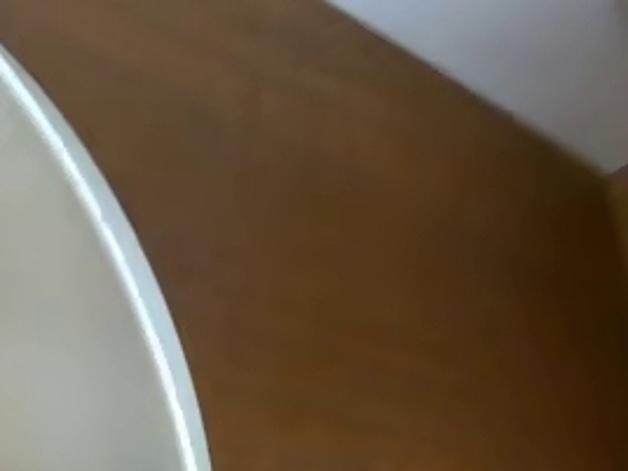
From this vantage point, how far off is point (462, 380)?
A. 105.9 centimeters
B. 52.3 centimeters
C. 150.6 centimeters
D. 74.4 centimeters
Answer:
B
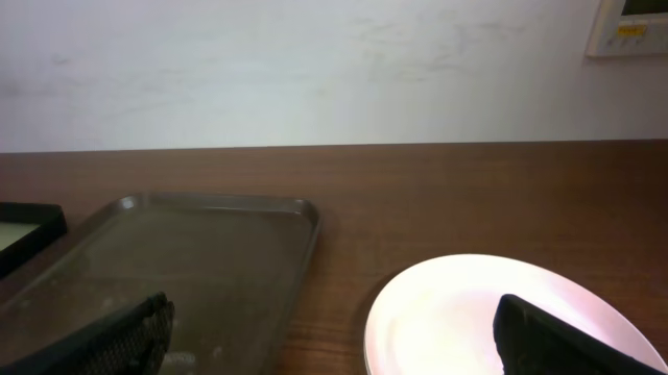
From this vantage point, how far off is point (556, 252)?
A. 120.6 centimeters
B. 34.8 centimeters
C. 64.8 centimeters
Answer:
B
